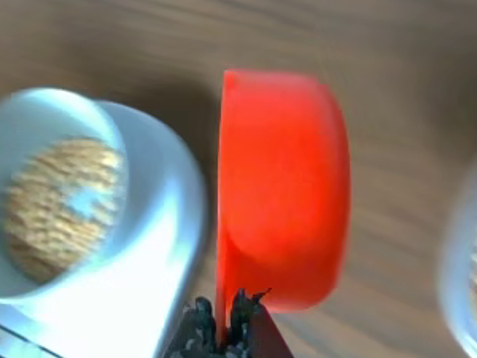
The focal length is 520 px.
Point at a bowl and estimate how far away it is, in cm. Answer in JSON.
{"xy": [43, 116], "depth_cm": 31.0}
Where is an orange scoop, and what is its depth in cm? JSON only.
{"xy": [283, 143], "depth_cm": 10.7}
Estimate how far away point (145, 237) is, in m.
0.299
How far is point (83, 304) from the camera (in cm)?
30.2
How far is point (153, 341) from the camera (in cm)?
29.7
